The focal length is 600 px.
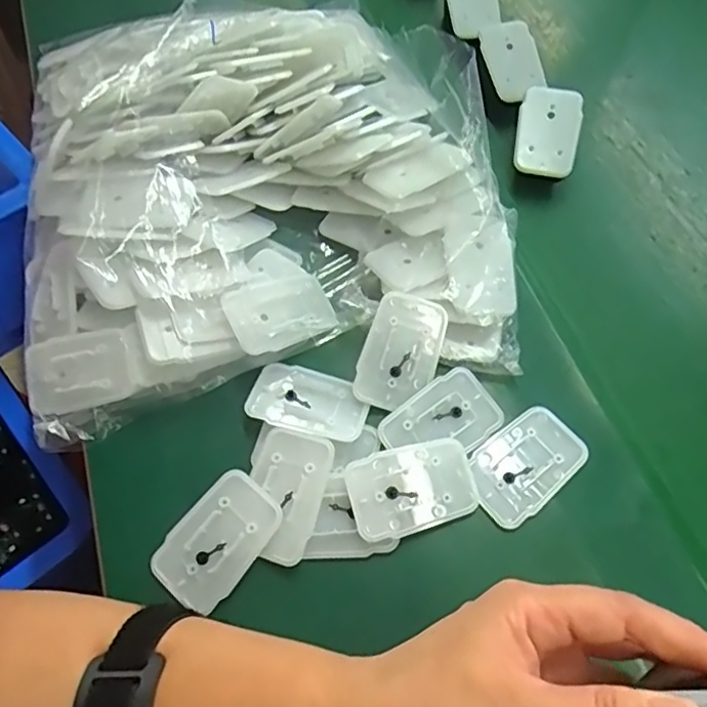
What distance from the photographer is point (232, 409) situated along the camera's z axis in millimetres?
350

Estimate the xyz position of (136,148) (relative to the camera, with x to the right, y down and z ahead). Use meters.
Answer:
(-0.139, -0.131, 0.383)

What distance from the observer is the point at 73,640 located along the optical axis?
0.251 metres

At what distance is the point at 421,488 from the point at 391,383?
0.064 m

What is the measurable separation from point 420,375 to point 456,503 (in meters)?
0.076

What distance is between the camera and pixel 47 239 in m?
0.377

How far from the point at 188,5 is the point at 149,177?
0.335 ft

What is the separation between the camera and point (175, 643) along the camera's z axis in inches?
9.57

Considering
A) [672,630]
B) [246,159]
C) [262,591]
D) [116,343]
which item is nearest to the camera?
[672,630]

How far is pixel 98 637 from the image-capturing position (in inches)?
9.86

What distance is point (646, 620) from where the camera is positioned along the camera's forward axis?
0.204m

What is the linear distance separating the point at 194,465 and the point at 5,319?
0.246 m

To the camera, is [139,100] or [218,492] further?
[139,100]

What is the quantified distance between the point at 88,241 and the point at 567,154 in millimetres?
326

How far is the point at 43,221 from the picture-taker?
1.250 ft

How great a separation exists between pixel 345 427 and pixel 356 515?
5.0 centimetres

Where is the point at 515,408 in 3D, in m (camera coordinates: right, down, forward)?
(0.096, 0.032, 0.354)

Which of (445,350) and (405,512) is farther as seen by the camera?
(445,350)

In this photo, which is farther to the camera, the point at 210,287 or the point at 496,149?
the point at 496,149

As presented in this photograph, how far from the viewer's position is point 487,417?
351mm

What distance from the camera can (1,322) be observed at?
0.479 metres

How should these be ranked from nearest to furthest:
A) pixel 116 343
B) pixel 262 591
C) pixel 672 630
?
pixel 672 630 < pixel 262 591 < pixel 116 343

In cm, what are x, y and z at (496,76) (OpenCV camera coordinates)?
(10.8, -21.0, 45.4)
